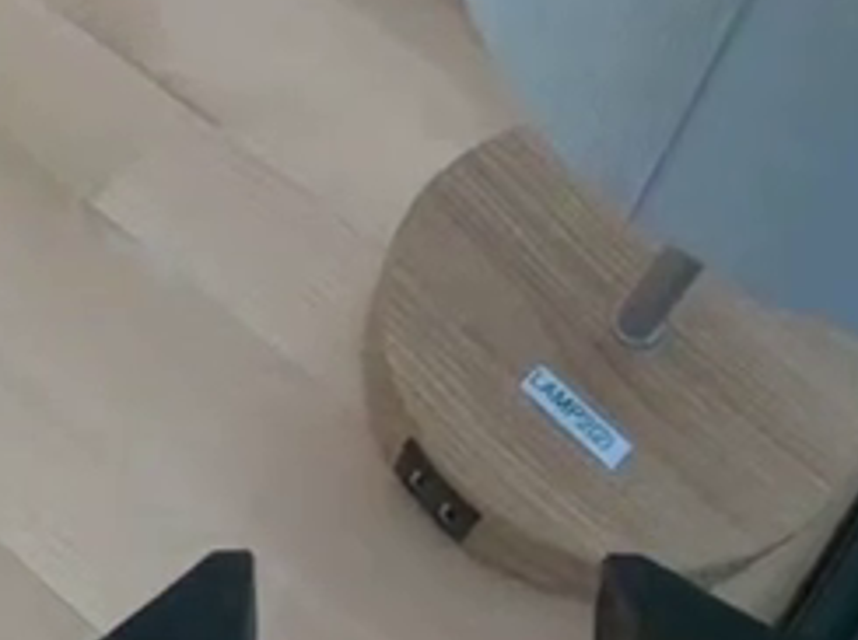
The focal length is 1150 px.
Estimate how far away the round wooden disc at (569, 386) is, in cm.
30.3
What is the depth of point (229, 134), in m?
0.361
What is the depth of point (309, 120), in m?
0.366
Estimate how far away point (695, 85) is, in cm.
13.2
